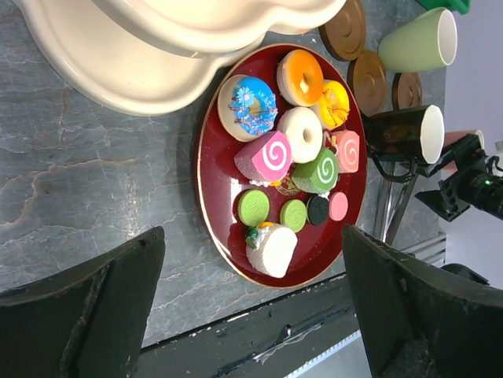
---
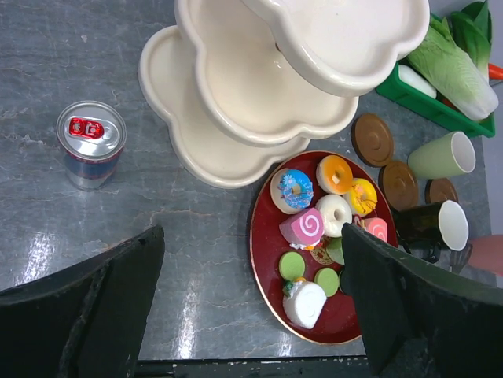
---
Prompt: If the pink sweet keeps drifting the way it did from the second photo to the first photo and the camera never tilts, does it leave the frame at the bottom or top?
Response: top

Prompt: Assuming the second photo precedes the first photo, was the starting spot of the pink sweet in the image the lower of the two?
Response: yes

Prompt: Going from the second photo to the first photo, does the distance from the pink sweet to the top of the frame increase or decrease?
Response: decrease

